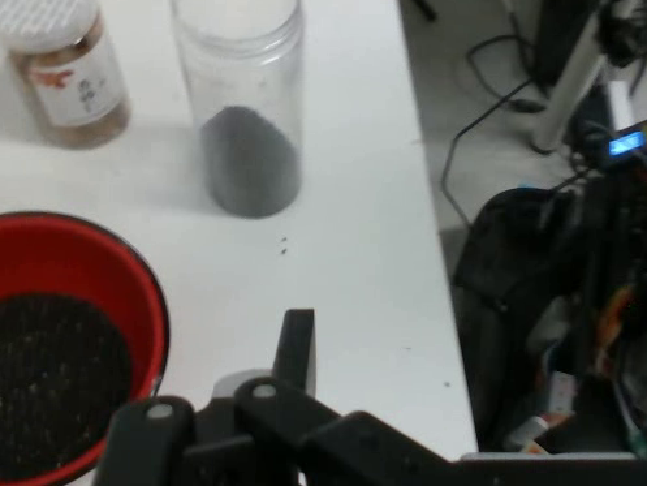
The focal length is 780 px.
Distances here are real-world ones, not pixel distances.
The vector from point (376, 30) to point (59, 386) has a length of 333 mm.
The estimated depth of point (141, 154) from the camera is 534 mm.
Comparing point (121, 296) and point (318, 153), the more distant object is point (318, 153).
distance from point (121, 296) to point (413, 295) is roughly 177 mm
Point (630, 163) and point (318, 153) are 427 mm apart.
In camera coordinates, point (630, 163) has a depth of 815 mm.
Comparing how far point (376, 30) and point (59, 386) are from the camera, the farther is point (376, 30).
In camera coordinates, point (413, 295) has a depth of 498 mm.
